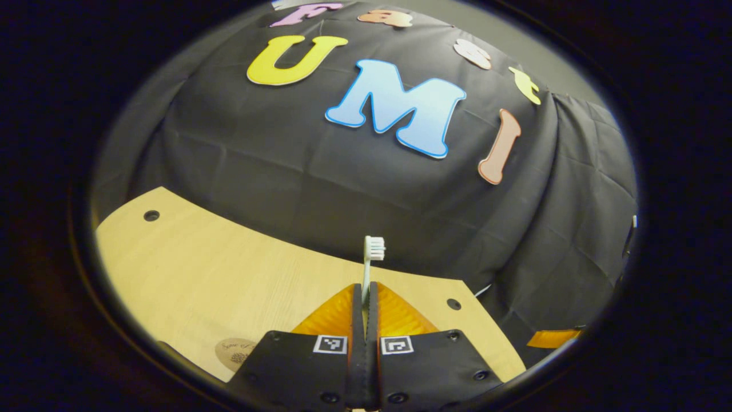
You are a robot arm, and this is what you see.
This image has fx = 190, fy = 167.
i need the depth for the spot at (333,209)
[mm] Just the number. 572
Depth estimate for the white toothbrush at (372,252), please. [mm] Just the number. 164
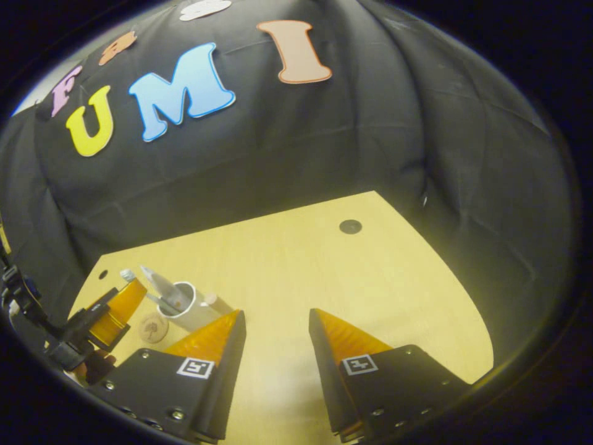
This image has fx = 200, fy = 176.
i need the depth for the round brown coaster at (152,327)
[mm] Just the number. 278
Depth estimate for the spot at (162,116), please. [mm] Just the number. 452
